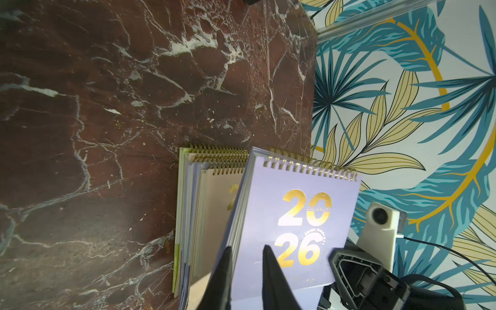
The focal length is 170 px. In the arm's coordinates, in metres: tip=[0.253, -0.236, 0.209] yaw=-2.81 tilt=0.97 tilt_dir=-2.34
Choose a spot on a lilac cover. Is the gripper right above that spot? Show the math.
Lilac cover: pixel (272, 182)
Going straight down, the gripper lands at: (121, 190)
Gap right in the picture ≈ 0.073 m
Gap up in the picture ≈ 0.018 m
Picture right, in the arm's axes = (cos(yaw), sin(yaw)) = (cos(-2.81), sin(-2.81)) = (-0.946, -0.326)
Picture up, in the arm's axes = (-sin(yaw), cos(yaw)) = (0.326, -0.946)
Move = gap right * picture right + gap up * picture up = 0.073 * (-0.946, -0.326) + 0.018 * (0.326, -0.946) = (-0.063, -0.041) m
Goal = tip + move = (0.253, -0.236) + (-0.063, -0.041) = (0.190, -0.277) m
Distance to move = sqrt((-0.063)^2 + (-0.041)^2) = 0.075 m
Lined up (within 0.02 m)? 0.075 >= 0.02, so no
